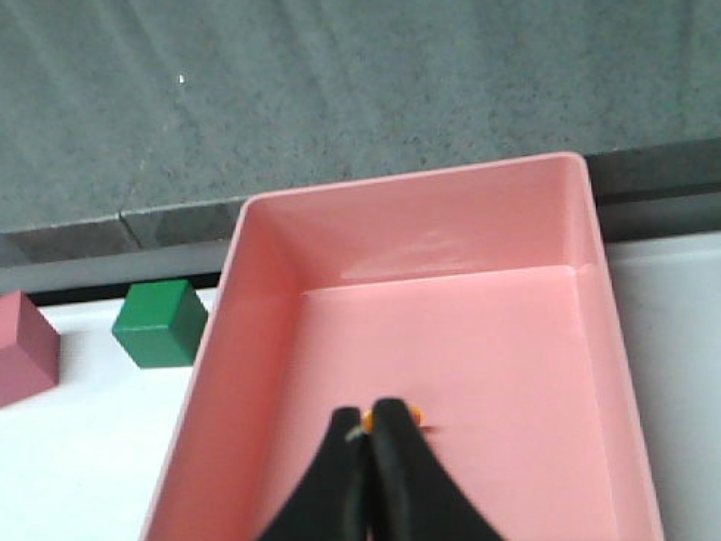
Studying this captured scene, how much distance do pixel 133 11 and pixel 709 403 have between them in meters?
0.71

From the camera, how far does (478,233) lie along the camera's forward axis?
52.8 cm

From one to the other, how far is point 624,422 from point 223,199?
0.32m

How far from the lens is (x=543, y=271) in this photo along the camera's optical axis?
545mm

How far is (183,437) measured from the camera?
1.305 ft

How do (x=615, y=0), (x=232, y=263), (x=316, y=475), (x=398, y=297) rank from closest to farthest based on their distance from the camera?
(x=316, y=475)
(x=232, y=263)
(x=398, y=297)
(x=615, y=0)

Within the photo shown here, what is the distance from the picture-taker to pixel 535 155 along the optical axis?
0.48 meters

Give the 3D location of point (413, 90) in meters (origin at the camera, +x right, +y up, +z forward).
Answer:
(0.043, 0.147, 0.590)

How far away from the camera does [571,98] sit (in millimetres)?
535

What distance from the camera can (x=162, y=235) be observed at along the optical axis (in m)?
0.57

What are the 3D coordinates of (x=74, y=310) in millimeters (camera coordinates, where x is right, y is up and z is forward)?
(-248, -34, 634)

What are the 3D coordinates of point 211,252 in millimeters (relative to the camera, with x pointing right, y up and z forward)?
(-121, 14, 590)

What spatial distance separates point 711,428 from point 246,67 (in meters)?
0.49

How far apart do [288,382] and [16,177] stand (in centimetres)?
30.5

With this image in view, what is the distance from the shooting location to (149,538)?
1.174 ft

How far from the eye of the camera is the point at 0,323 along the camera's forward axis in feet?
1.81

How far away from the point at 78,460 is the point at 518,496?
1.011 feet

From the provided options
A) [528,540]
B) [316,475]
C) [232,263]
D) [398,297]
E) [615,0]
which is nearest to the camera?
[316,475]

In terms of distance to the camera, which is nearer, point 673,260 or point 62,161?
point 673,260

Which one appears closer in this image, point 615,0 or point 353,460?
point 353,460

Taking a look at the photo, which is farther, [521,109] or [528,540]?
[521,109]

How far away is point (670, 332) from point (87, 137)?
50.2cm

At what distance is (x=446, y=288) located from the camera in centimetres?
55.6
